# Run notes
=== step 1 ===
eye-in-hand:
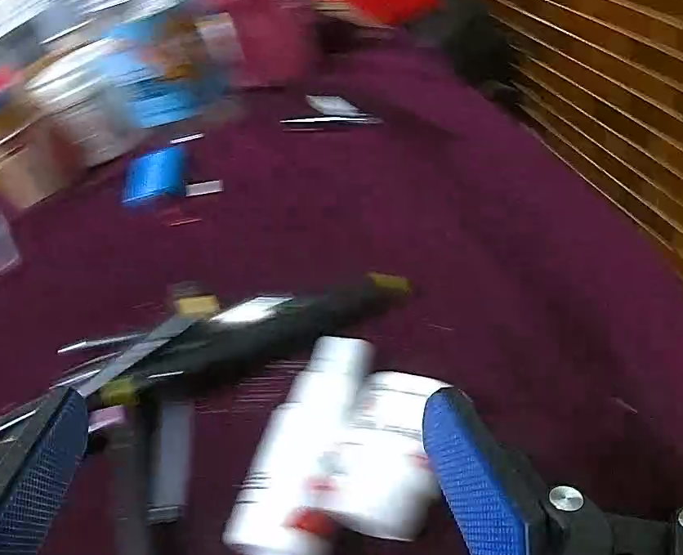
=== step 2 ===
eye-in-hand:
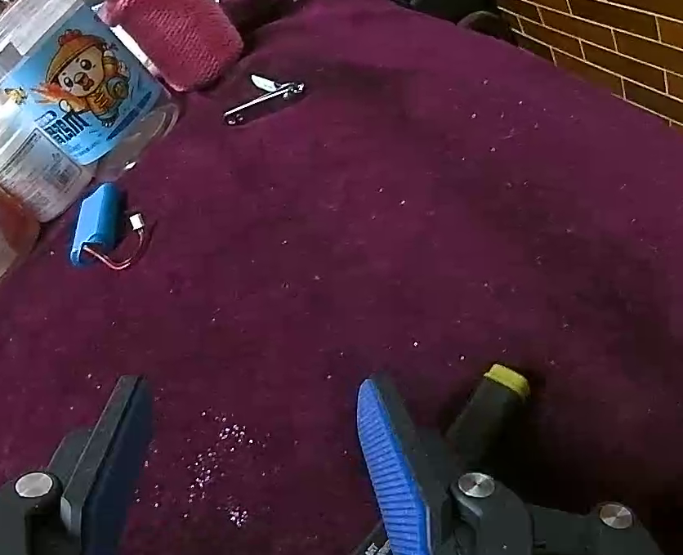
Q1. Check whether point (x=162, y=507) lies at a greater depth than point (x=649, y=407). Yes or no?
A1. yes

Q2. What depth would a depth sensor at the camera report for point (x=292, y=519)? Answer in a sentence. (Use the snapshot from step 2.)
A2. I'd say 5.7 in.

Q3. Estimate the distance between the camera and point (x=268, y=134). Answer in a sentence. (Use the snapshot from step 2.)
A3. Point (x=268, y=134) sits about 11.3 in away.

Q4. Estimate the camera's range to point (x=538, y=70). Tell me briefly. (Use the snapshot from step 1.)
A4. Around 38.9 in.

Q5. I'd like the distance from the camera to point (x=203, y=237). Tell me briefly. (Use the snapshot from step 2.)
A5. Somewhere near 10.3 in.

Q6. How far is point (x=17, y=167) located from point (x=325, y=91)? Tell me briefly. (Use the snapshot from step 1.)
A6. ~11.8 in

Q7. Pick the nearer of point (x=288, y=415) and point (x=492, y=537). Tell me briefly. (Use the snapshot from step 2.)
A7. Going with point (x=492, y=537).

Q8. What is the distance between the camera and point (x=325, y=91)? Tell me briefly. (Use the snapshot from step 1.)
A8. 16.2 in, roughly.

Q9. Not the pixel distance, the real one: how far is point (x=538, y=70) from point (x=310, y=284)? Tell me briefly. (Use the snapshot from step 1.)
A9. roughly 38.0 in

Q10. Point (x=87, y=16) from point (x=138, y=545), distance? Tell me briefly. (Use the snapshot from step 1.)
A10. 16.0 in or so.

